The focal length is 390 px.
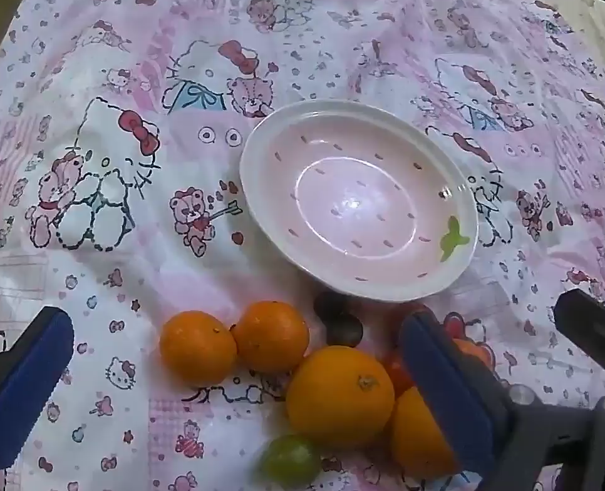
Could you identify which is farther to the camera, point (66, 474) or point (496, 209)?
point (496, 209)

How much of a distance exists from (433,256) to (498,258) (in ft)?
0.23

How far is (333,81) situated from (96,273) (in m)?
0.29

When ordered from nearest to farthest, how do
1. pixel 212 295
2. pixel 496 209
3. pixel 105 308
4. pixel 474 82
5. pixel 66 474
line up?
pixel 66 474, pixel 105 308, pixel 212 295, pixel 496 209, pixel 474 82

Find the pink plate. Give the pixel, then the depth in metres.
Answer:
(265, 150), 0.301 metres

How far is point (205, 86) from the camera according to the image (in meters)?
0.33

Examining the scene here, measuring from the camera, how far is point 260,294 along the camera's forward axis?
249mm

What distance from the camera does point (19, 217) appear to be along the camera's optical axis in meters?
0.22

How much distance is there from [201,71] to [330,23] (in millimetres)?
209

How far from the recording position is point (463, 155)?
1.172 feet

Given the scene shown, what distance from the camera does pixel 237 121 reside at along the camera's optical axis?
31.5cm

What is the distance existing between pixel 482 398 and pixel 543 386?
0.24m

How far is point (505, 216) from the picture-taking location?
339 mm

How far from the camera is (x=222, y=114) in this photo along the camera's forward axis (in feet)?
1.03

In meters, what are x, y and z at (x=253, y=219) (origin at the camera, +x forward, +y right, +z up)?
(0.271, -0.035, 0.019)

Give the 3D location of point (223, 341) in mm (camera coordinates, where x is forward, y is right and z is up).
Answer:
(203, -41, -53)

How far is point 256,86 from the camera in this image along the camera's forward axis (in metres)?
0.35

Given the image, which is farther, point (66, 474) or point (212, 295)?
point (212, 295)

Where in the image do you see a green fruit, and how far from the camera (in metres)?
[288,461], 0.183 metres
